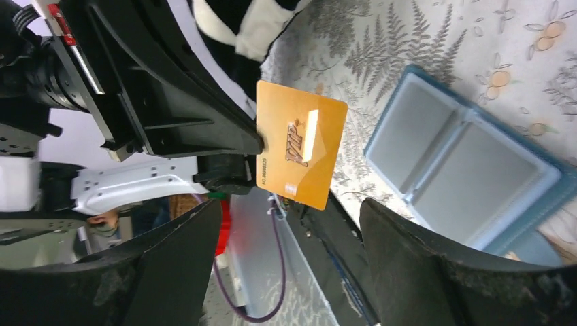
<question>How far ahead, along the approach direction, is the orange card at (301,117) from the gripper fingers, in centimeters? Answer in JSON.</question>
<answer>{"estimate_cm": 5}</answer>
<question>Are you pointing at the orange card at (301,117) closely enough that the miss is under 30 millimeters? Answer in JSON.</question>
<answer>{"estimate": true}</answer>
